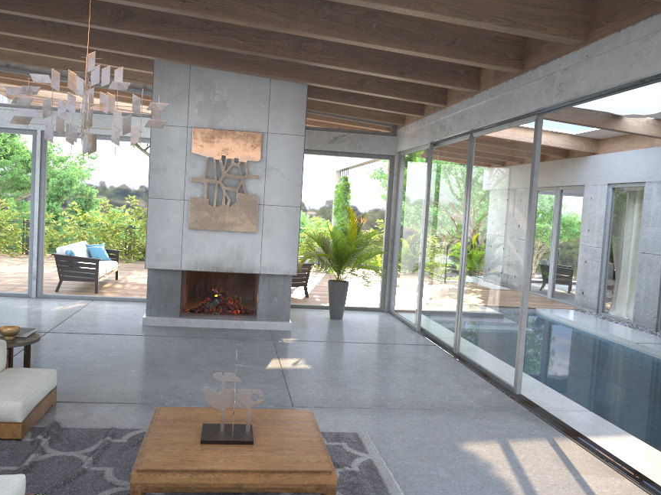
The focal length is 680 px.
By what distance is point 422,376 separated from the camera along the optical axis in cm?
721

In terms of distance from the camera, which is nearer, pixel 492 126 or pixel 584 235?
pixel 492 126

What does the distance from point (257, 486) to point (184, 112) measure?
255 inches

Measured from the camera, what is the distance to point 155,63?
888 centimetres

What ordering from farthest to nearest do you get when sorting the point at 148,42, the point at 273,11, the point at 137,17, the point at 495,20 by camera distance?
the point at 148,42, the point at 137,17, the point at 273,11, the point at 495,20

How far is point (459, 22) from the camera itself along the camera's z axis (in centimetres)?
531

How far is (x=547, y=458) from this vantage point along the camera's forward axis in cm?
493

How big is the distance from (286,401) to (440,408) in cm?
136

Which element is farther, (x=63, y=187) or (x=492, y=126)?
(x=63, y=187)

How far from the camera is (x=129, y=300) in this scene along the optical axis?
11087mm

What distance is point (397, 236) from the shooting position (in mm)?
11373

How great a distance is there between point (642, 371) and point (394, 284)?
4.17 m

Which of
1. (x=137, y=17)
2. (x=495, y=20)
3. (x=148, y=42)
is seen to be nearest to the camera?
(x=495, y=20)

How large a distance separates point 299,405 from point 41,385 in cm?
209

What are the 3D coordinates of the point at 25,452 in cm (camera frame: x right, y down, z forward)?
(-199, 134, 439)

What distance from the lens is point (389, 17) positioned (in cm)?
632

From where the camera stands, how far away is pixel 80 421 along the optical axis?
5.09 m

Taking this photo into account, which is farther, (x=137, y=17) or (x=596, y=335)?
(x=596, y=335)

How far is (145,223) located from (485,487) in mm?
8097

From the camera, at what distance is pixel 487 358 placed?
746 cm

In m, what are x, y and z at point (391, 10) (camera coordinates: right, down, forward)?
(0.46, -1.82, 5.24)

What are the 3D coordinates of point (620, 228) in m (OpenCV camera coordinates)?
(5.30, -0.35, 12.50)

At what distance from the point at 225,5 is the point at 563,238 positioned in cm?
1057
